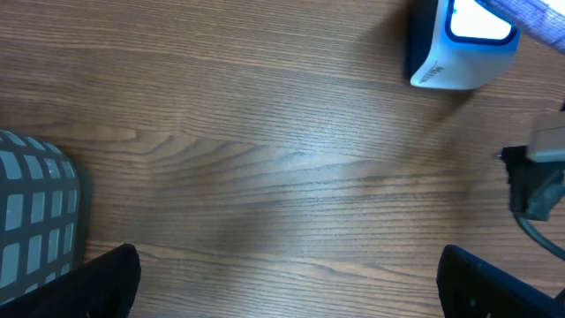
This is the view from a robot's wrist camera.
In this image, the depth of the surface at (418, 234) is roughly 13.3 inches.
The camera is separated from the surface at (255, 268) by 12.6 inches.
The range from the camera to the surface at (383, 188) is 13.2 inches.
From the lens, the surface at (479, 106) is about 13.8 inches away.
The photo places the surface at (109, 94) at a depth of 12.4 inches.
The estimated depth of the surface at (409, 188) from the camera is 13.3 inches.
